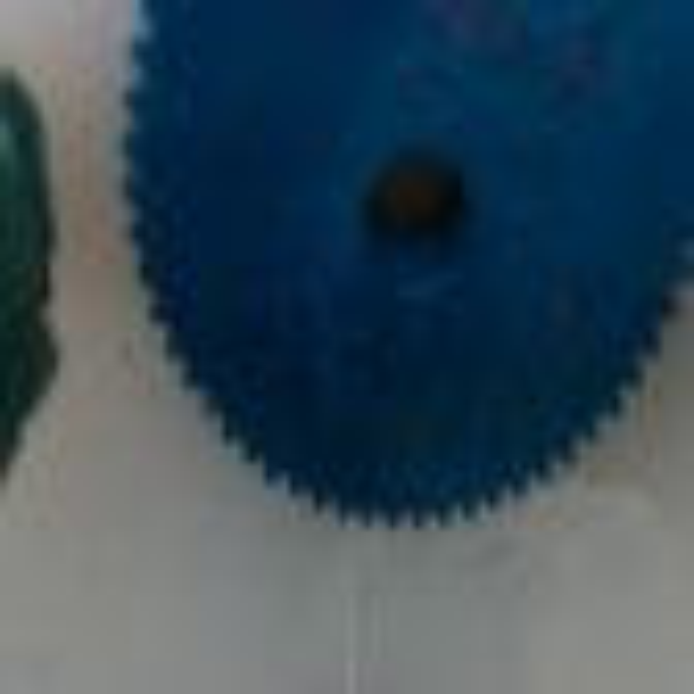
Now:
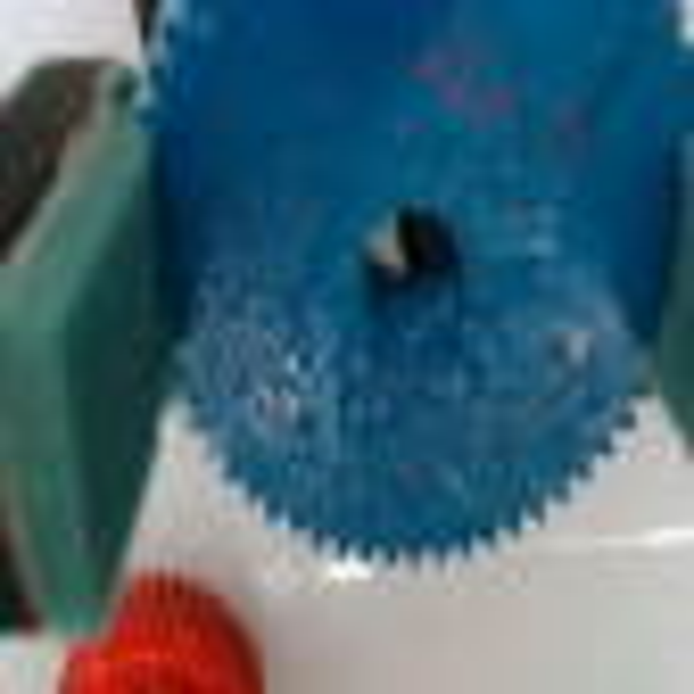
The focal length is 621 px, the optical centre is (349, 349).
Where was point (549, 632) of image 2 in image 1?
out of view
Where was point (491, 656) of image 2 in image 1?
out of view
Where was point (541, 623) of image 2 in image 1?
out of view
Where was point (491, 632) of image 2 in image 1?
out of view
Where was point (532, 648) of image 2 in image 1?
out of view
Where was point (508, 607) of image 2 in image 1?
out of view
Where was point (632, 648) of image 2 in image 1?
out of view
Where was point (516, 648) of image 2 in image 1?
out of view
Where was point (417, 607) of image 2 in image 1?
out of view
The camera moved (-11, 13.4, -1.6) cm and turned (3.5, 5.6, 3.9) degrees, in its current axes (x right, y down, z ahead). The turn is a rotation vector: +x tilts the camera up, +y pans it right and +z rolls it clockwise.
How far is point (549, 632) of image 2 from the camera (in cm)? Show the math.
In image 1: out of view, so can't triangulate
Depth by eye ≈ 42.6 cm
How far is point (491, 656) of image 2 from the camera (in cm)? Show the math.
In image 1: out of view, so can't triangulate
Depth by eye ≈ 43.2 cm
